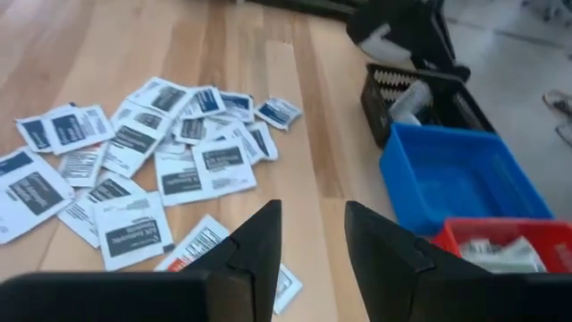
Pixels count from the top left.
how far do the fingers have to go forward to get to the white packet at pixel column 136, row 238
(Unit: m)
Around 0.097 meters forward.
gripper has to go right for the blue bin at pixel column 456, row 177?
Yep
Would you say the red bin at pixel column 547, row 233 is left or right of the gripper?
Hmm, right.
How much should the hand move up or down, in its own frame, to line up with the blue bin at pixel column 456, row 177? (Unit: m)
Move 0.092 meters down.
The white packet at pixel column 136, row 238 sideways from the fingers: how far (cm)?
13.0 centimeters to the left or so.
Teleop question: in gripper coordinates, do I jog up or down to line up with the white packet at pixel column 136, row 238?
Move the gripper down.
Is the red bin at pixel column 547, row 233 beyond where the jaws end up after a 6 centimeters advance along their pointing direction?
Yep
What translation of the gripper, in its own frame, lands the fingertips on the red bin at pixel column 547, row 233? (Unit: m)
Go 0.246 meters to the right, 0.112 meters down and 0.147 meters forward.
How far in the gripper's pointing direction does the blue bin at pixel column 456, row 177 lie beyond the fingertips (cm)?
23.8 centimeters along the approach axis.
